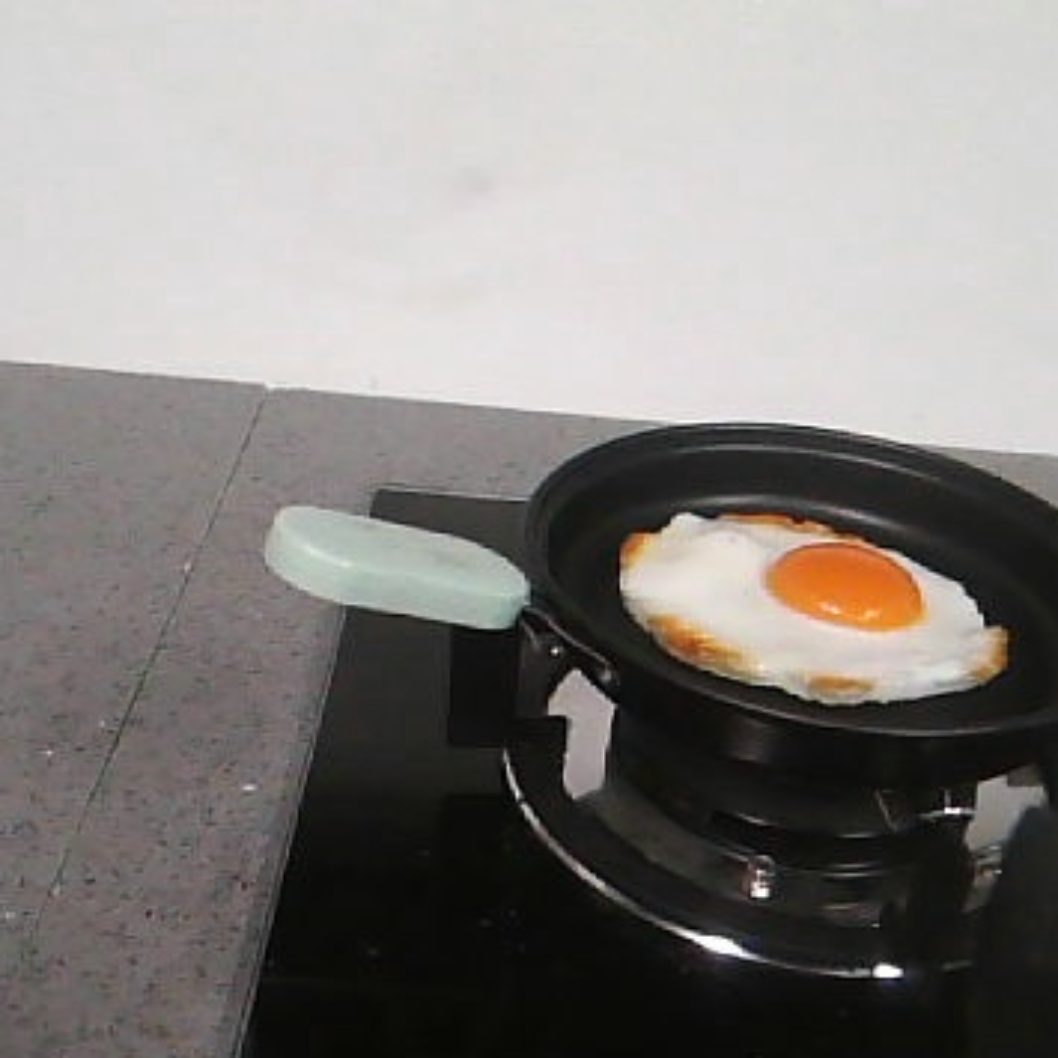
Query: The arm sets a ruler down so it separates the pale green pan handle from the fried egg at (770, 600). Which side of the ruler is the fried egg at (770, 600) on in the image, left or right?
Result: right
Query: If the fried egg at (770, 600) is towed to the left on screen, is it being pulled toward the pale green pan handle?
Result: yes
